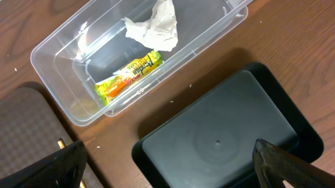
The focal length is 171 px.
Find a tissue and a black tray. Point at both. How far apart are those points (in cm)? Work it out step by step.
Tissue: at (157, 26), depth: about 28.8 cm
Black tray: at (224, 130), depth: about 31.3 cm
Gap in the image plane: about 22.2 cm
Depth gap = 31.3 - 28.8 = 2.5 cm
Straight-line distance = sqrt(gap in the image plane^2 + depth gap^2) = sqrt(22.2^2 + 2.5^2) = 22.3 cm
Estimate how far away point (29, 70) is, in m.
0.35
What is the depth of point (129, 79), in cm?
30.6
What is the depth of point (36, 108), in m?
0.35
